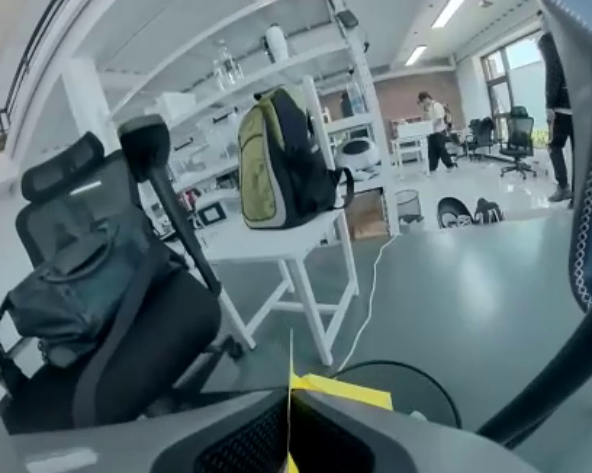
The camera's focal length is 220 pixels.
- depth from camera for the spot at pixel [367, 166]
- Around 130.3 cm
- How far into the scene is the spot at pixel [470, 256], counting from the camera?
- Around 90.4 cm
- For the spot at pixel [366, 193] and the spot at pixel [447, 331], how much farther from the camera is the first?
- Around 97.8 cm
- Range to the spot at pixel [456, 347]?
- Around 52.4 cm
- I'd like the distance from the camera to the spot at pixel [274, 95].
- Around 55.0 cm
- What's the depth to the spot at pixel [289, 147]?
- Around 56.0 cm
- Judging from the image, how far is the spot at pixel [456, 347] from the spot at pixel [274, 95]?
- Around 88.2 cm
